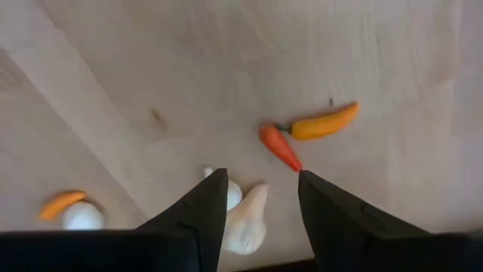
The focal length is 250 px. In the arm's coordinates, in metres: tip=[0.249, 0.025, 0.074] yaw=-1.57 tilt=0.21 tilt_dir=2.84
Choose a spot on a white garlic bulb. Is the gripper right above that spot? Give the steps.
White garlic bulb: at (83, 218)
Going straight down, the gripper lands at: (263, 103)
Gap right in the picture ≈ -0.165 m
Gap up in the picture ≈ -0.115 m
Picture right, in the arm's axes = (cos(yaw), sin(yaw)) = (cos(-1.57), sin(-1.57)) = (0.001, -1.000)
Picture up, in the arm's axes = (-sin(yaw), cos(yaw)) = (1.000, 0.001)
Move = gap right × picture right + gap up × picture up = -0.165 × (0.001, -1.000) + (-0.115) × (1.000, 0.001) = (-0.115, 0.165) m
Goal = tip + move = (0.249, 0.025) + (-0.115, 0.165) = (0.134, 0.190) m
Length of the move = √((-0.115)² + 0.165²) = 0.201 m
Lined up (within 0.02 m)? 0.201 ≥ 0.02, so no
